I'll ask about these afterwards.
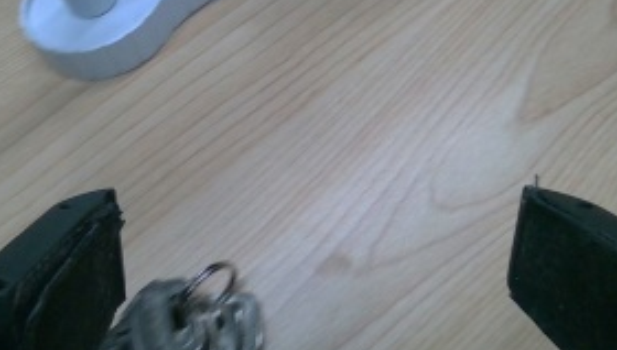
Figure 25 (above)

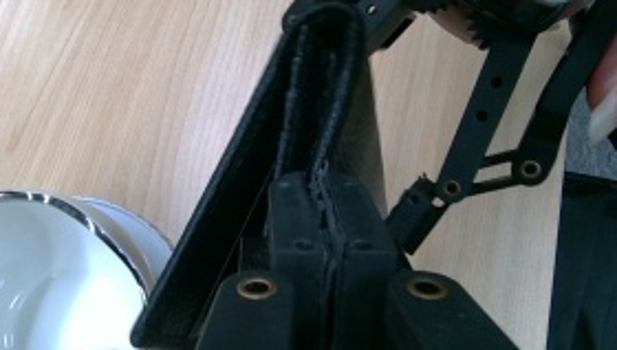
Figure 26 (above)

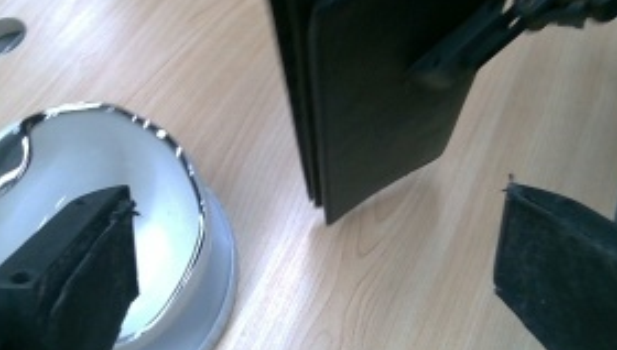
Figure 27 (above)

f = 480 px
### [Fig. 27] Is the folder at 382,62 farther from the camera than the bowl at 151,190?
No

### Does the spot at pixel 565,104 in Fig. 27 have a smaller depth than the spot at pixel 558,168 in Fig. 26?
No

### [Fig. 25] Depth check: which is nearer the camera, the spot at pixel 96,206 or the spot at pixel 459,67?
spot at pixel 96,206

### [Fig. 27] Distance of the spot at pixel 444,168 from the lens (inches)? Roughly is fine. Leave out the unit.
14

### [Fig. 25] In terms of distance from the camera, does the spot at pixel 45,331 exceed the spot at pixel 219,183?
No

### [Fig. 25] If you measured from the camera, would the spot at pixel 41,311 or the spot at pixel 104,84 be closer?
spot at pixel 41,311

